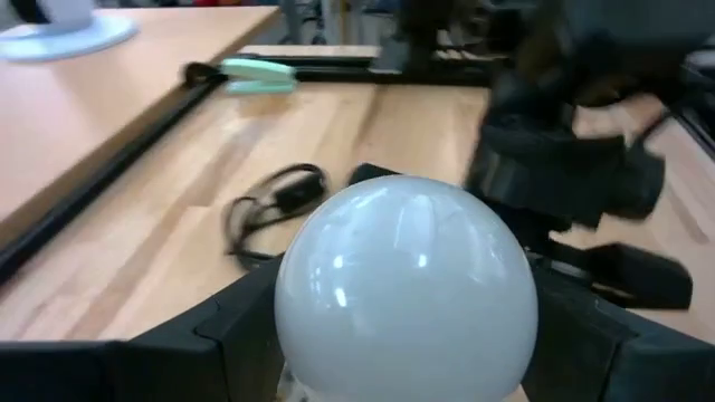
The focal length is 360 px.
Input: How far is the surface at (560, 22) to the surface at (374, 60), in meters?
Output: Just about 0.53 m.
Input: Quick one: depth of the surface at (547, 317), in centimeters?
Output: That's 8 cm.
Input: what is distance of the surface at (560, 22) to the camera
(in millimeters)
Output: It's roughly 156 mm from the lens.
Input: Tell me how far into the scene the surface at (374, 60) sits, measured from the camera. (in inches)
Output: 26 in from the camera.
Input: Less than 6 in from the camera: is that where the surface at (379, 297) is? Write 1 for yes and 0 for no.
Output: 1
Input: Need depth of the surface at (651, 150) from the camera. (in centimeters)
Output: About 45 cm from the camera.
